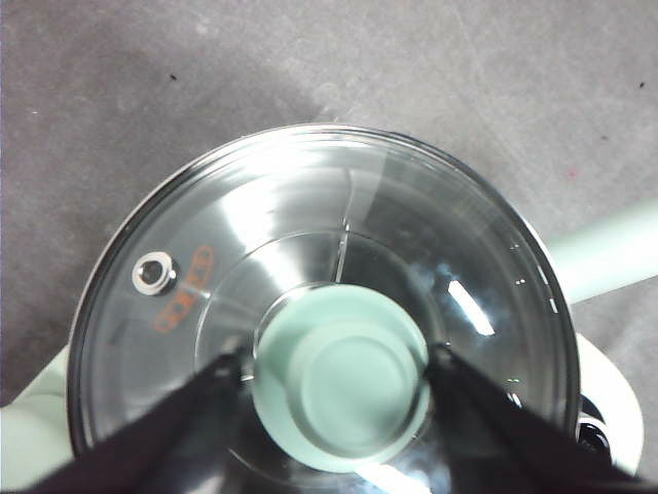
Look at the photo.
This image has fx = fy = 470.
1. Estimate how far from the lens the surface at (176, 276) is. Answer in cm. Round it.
15 centimeters.
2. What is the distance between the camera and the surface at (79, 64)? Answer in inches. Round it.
12 inches.
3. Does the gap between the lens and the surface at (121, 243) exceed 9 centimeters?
Yep.
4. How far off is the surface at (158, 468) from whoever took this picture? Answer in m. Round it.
0.08 meters.
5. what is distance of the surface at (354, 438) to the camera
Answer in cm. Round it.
10 centimeters.
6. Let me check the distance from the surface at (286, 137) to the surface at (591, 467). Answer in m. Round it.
0.12 meters.
